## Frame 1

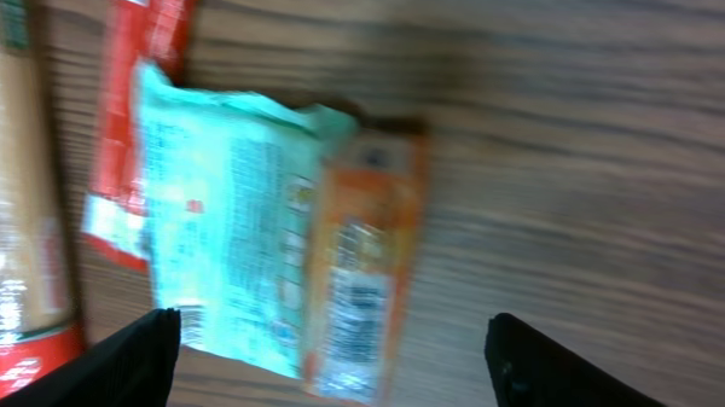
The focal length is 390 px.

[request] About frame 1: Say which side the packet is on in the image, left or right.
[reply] left
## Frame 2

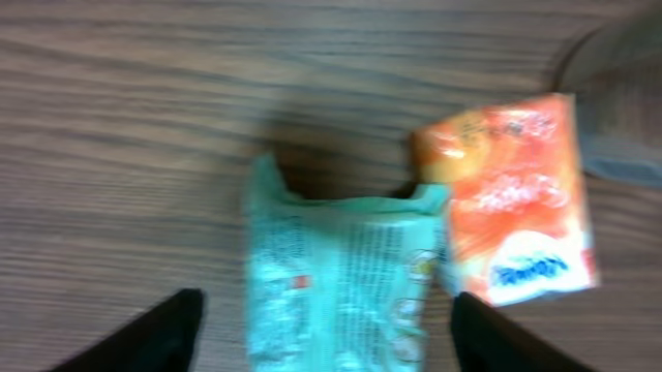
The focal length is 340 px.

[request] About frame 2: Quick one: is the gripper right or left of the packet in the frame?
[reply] left
